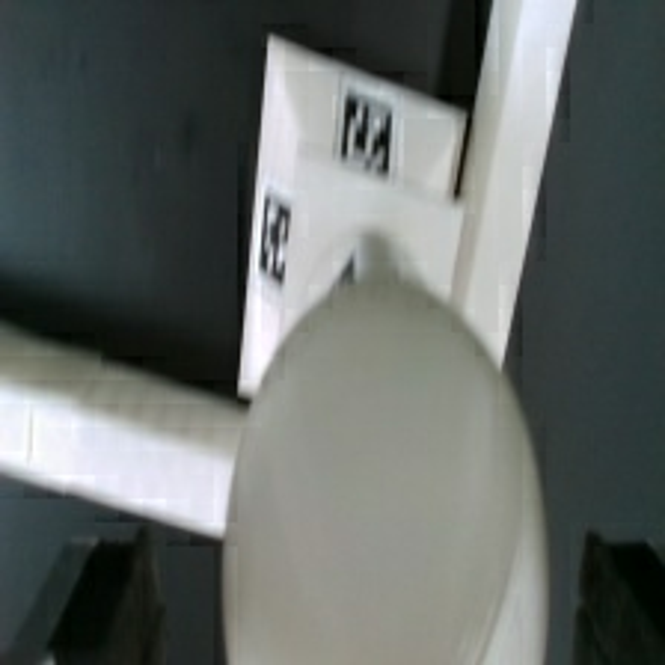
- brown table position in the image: no brown table in this image
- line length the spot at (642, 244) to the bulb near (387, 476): 8.1 inches
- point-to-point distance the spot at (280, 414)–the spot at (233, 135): 5.4 inches
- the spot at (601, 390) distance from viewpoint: 9.4 inches
